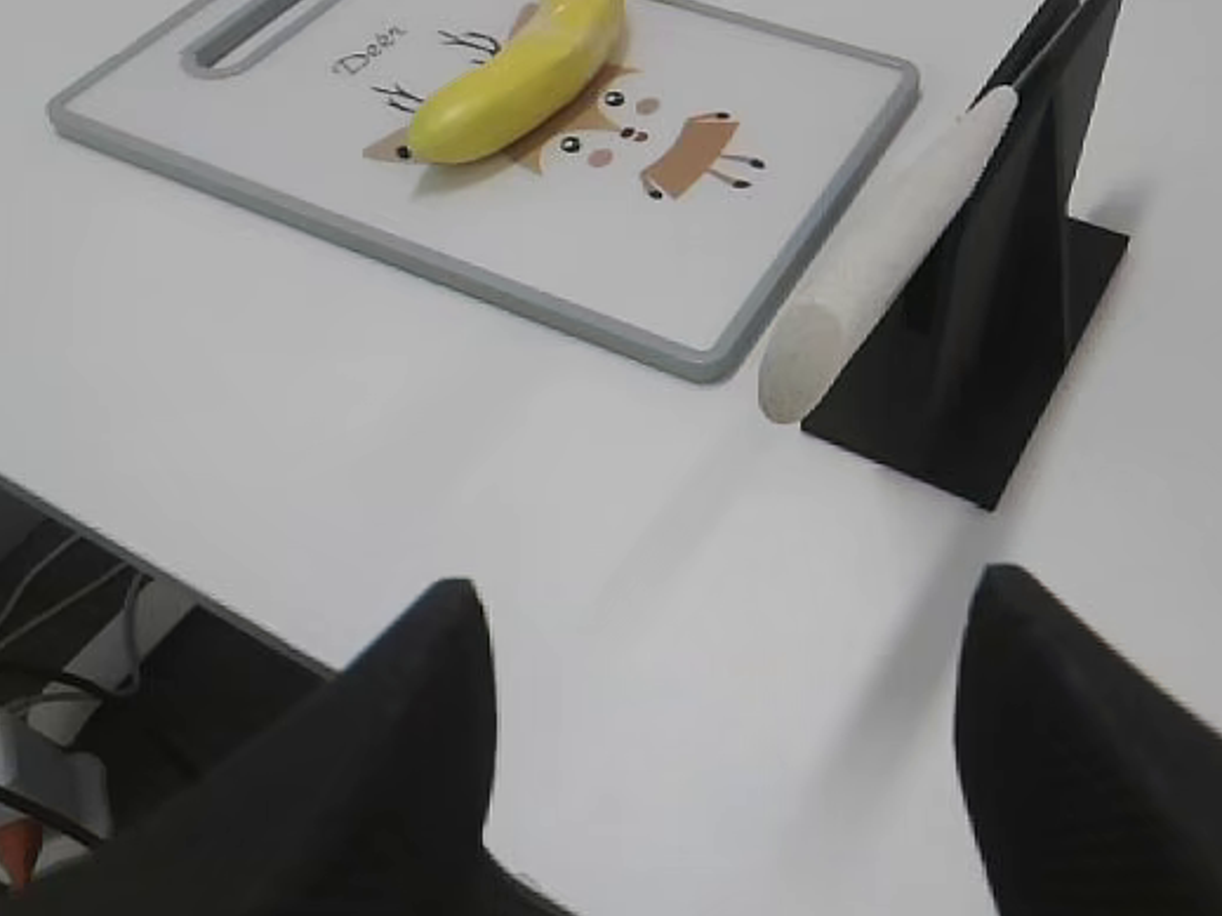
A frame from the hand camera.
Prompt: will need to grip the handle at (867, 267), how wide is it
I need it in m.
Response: 0.019 metres

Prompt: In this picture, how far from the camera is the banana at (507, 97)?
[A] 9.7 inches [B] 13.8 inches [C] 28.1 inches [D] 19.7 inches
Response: D

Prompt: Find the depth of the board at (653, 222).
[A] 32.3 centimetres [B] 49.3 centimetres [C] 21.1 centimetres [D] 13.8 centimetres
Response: B

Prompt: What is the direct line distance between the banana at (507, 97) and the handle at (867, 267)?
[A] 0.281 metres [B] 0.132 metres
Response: A

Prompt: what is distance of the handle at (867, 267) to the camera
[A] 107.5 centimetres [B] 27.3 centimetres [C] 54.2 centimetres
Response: B

